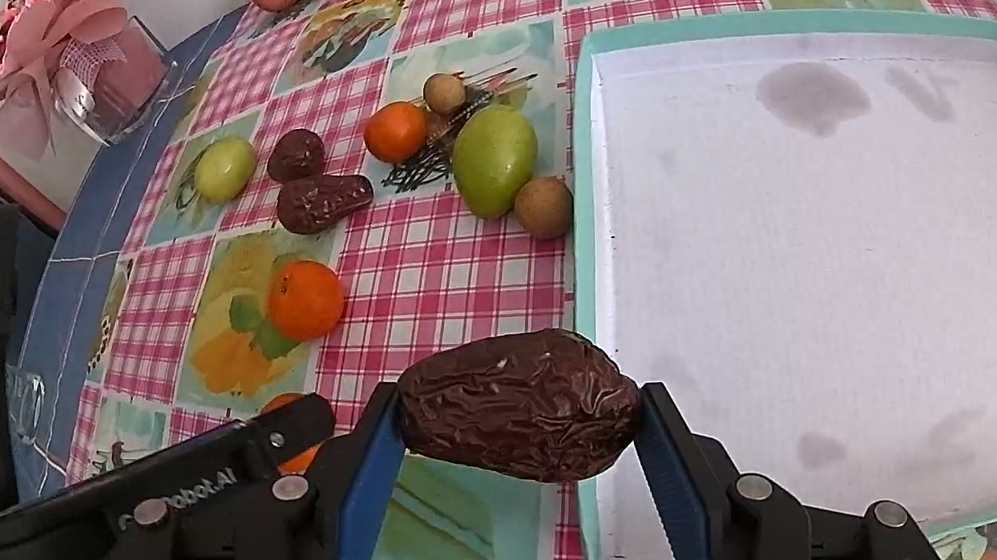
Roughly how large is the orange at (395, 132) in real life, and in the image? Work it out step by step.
Actual size ≈ 3.5 cm
Opposite edges: (373, 155), (420, 108)
Size in the image = sqrt((420 - 373)^2 + (155 - 108)^2) = 66 px
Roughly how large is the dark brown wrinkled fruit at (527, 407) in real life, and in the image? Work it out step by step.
Actual size ≈ 5.2 cm
Opposite edges: (401, 419), (637, 398)
Size in the image = sqrt((637 - 401)^2 + (419 - 398)^2) = 237 px
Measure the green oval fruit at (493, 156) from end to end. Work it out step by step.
Actual size ≈ 4.6 cm
Opposite edges: (464, 200), (522, 114)
Size in the image = sqrt((522 - 464)^2 + (200 - 114)^2) = 104 px
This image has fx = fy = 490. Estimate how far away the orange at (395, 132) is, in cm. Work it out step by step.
Depth = focal length * actual size / size in the image = 490 * 3.5 / 66 = 26.0 cm
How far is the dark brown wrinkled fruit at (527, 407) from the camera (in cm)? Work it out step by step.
Depth = focal length * actual size / size in the image = 490 * 5.2 / 237 = 10.8 cm
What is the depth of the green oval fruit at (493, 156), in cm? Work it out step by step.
Depth = focal length * actual size / size in the image = 490 * 4.6 / 104 = 21.7 cm
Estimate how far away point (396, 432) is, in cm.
10.1
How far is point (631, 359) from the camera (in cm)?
17.6
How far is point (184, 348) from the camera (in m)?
0.262
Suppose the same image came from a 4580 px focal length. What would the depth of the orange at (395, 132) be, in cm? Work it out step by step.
Depth = focal length * actual size / size in the image = 4580 * 3.5 / 66 = 242.9 cm
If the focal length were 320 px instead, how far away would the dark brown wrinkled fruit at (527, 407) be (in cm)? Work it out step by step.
Depth = focal length * actual size / size in the image = 320 * 5.2 / 237 = 7.0 cm
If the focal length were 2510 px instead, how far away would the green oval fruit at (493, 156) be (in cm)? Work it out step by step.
Depth = focal length * actual size / size in the image = 2510 * 4.6 / 104 = 111.0 cm
